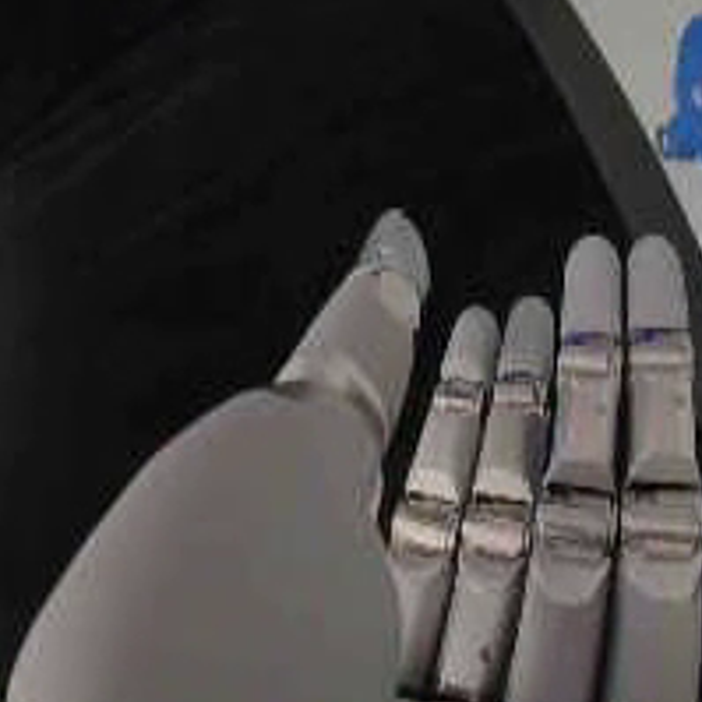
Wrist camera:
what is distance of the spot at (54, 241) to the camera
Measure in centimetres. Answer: The spot at (54, 241) has a depth from the camera of 111.4 centimetres.
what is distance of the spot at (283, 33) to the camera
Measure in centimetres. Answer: The spot at (283, 33) has a depth from the camera of 104.0 centimetres.
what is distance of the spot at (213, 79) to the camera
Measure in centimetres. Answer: The spot at (213, 79) has a depth from the camera of 107.1 centimetres.
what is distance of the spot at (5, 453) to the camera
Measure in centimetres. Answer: The spot at (5, 453) has a depth from the camera of 96.9 centimetres.
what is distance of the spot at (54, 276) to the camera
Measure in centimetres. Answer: The spot at (54, 276) has a depth from the camera of 107.1 centimetres.
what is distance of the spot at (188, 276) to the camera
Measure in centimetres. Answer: The spot at (188, 276) has a depth from the camera of 91.1 centimetres.
